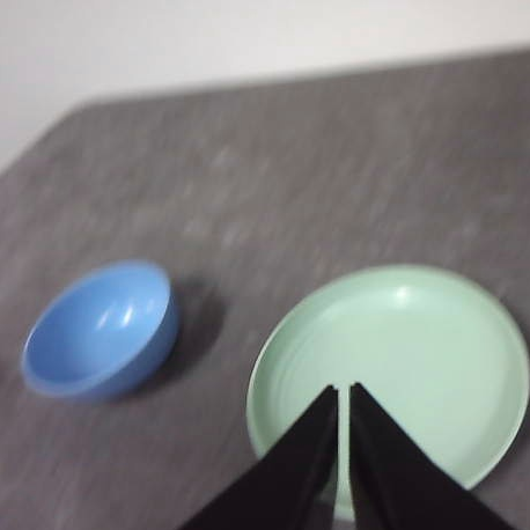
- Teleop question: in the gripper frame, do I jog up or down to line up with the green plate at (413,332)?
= down
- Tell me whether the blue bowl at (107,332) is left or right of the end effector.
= left
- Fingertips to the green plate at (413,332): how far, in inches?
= 11.4
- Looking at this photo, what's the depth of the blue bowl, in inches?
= 19.6
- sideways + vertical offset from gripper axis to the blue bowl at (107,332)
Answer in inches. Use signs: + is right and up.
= -8.8, -6.2
